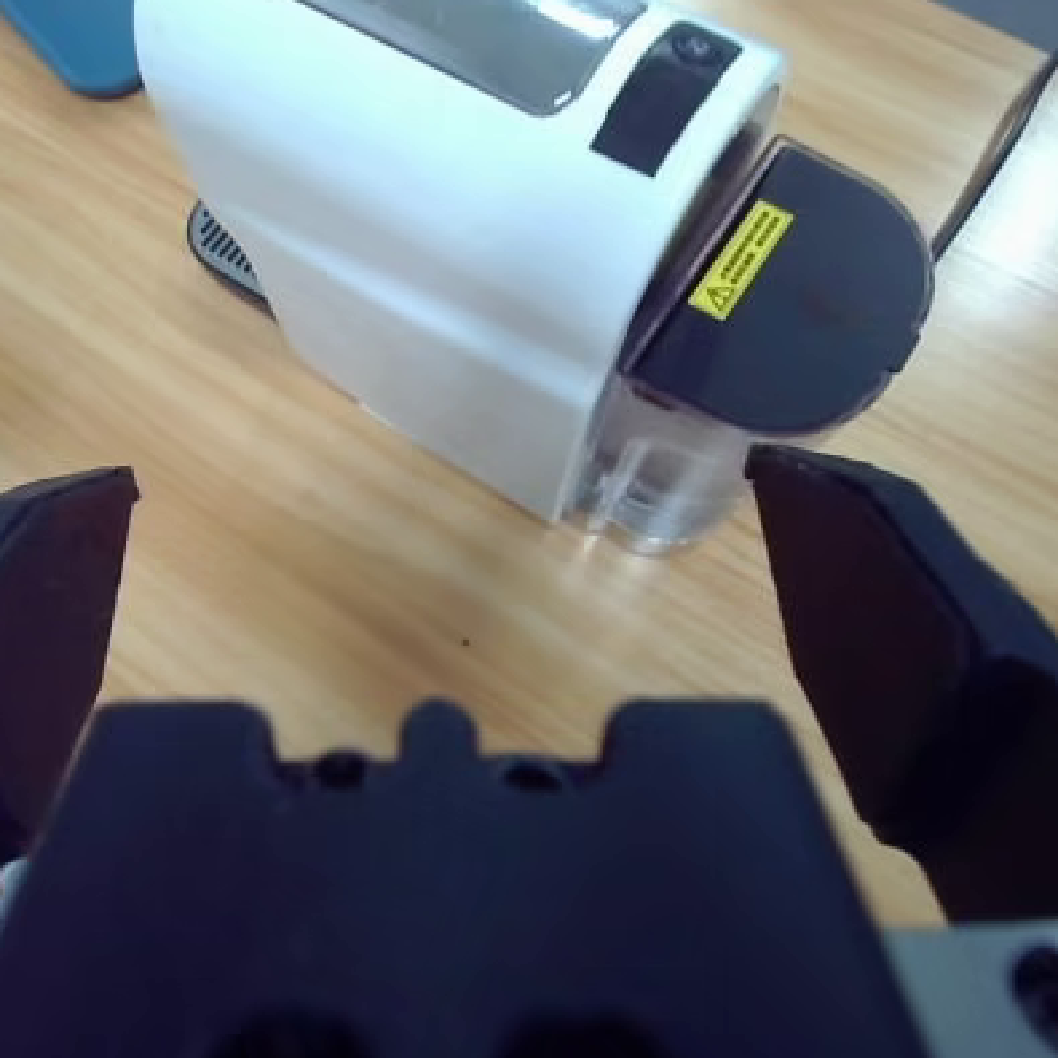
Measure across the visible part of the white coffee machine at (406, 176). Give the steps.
Physical size ≈ 26.1 cm
Edges: (139, 66), (884, 375)
Size in the image = √((884 − 139)² + (375 − 66)²) = 807 px
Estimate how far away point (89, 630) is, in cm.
10.3
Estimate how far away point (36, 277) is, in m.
0.466
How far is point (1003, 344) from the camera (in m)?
0.420
